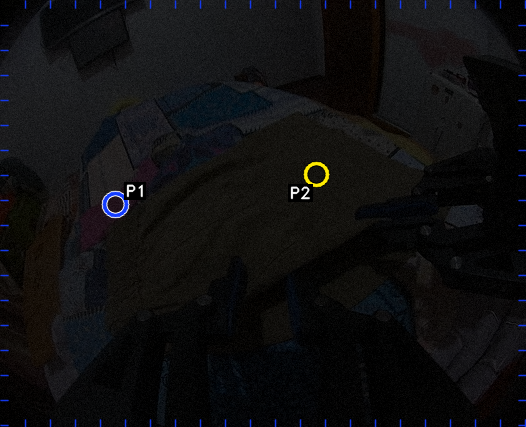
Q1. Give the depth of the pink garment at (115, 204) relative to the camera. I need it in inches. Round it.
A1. 15

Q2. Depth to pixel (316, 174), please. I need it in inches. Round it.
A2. 9

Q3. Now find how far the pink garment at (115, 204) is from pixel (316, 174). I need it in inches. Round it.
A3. 18

